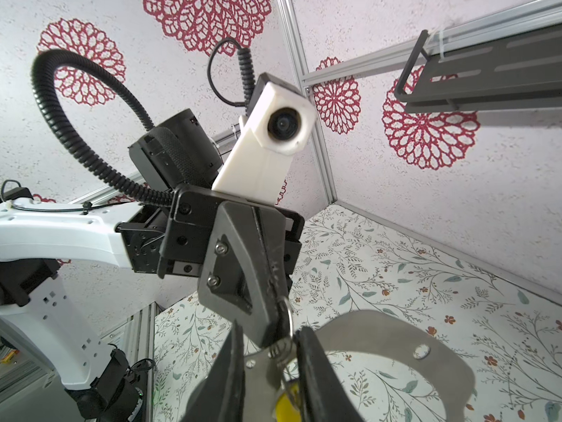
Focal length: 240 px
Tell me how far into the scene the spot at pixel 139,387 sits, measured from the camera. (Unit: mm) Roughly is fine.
The camera sees the spot at pixel 139,387 at a depth of 526 mm.
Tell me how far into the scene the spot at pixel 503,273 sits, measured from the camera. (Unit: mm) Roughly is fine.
The camera sees the spot at pixel 503,273 at a depth of 488 mm.
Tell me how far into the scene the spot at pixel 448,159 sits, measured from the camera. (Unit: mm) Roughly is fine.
The camera sees the spot at pixel 448,159 at a depth of 513 mm.
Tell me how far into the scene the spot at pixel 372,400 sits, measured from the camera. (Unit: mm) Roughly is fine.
The camera sees the spot at pixel 372,400 at a depth of 386 mm.
